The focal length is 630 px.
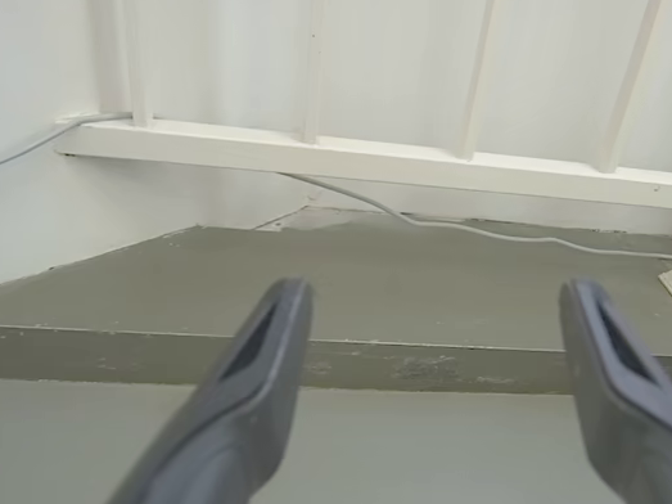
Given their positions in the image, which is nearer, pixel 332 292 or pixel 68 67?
pixel 68 67

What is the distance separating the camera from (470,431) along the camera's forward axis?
0.72 meters

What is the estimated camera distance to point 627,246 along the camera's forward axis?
1.00 metres

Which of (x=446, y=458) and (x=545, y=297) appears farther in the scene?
(x=545, y=297)

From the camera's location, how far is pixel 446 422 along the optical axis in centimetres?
73.6

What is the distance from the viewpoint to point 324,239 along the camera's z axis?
3.071ft

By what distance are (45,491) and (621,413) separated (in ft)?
2.20

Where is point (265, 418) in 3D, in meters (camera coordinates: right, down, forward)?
(-0.010, 0.023, 0.089)

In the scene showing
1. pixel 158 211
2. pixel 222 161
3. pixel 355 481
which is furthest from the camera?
pixel 158 211

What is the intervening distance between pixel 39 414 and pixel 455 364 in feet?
1.54

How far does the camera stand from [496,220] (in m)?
1.05

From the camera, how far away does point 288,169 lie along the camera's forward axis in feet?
2.50

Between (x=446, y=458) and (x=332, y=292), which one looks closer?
(x=446, y=458)

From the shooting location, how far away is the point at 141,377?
0.75 meters

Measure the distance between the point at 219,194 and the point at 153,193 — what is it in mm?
105

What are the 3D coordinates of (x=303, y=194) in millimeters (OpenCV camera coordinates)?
(-49, -90, 997)

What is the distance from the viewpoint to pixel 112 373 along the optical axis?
0.75 meters

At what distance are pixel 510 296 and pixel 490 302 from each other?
0.04 m

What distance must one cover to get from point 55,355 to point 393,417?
389 mm

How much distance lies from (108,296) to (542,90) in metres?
0.69

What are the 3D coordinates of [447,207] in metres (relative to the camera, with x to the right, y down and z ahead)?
(0.185, -0.074, 1.026)

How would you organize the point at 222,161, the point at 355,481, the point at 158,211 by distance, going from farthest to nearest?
the point at 158,211 > the point at 222,161 > the point at 355,481

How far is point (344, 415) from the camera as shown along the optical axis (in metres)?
0.73
